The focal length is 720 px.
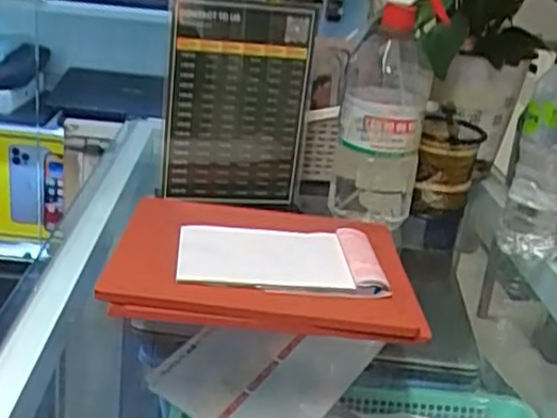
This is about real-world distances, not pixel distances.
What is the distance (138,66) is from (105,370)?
0.570 m

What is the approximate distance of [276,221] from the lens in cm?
69.7

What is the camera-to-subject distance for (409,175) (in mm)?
704

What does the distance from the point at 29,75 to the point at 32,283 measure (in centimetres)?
46.9

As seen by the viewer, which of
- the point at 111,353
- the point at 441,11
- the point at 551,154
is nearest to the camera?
the point at 551,154

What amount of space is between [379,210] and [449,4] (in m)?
0.215

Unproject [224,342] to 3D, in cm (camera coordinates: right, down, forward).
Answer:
(-5.7, 14.1, 75.9)

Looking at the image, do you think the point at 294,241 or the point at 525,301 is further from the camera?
the point at 525,301

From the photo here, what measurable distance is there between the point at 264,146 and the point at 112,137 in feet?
1.017

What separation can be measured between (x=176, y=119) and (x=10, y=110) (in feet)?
2.183

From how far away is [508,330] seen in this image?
244.6 cm

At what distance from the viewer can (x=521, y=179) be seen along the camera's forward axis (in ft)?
2.274

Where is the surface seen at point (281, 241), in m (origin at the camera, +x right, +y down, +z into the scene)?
(0.003, 0.029, 0.657)

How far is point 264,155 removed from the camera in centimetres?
79.6

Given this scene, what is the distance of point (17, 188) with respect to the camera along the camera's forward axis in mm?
1478

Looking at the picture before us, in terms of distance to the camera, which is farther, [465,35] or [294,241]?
[465,35]

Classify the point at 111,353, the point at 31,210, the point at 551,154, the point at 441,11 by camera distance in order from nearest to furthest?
the point at 551,154 < the point at 441,11 < the point at 111,353 < the point at 31,210

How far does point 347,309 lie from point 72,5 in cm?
72.7

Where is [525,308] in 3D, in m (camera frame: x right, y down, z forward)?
(0.806, 0.325, 2.381)

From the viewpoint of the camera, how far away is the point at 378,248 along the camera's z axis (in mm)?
670

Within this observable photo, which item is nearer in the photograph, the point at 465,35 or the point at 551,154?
the point at 551,154

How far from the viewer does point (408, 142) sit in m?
0.682

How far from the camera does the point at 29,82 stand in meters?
1.372
